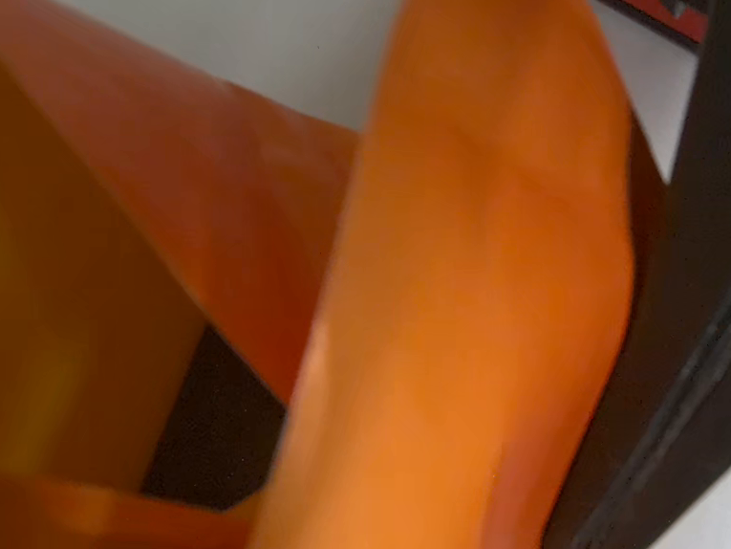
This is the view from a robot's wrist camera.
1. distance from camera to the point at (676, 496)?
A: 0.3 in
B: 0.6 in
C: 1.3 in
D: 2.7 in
D
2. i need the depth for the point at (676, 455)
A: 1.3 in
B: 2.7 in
B
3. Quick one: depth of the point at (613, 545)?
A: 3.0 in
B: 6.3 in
A
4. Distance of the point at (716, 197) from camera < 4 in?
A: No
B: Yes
B
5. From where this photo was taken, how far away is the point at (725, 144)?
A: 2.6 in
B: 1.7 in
A
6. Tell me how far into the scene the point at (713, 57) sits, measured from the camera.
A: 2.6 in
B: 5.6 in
A
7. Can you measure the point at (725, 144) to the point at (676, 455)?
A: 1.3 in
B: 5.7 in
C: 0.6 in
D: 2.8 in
A
